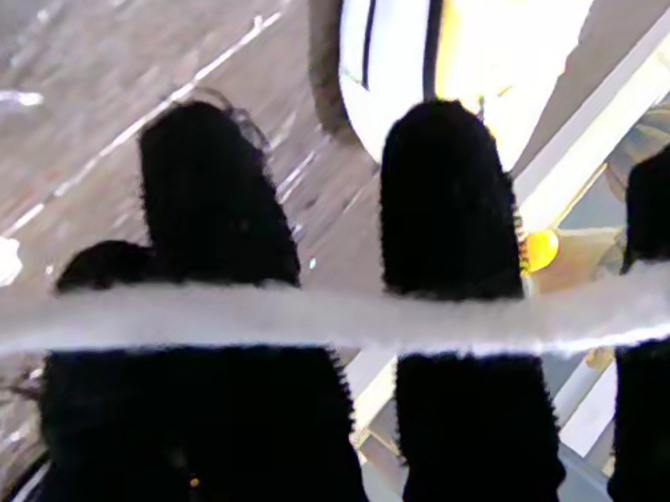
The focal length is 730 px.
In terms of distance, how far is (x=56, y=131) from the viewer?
0.153 m

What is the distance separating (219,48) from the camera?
178 mm

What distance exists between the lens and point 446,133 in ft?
0.294

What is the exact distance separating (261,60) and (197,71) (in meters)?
0.024

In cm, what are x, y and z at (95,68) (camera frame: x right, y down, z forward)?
(-4.6, -3.5, 15.1)

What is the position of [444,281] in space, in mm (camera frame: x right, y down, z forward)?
(13, 4, 86)

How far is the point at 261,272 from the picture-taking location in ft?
0.294

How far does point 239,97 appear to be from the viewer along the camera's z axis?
0.198 m

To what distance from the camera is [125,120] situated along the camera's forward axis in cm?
16.9

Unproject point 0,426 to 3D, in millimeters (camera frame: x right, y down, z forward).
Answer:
(-91, 49, 214)

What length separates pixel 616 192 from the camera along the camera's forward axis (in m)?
0.605

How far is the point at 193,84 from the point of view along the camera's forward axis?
179 millimetres

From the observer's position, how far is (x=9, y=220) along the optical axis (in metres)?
0.159
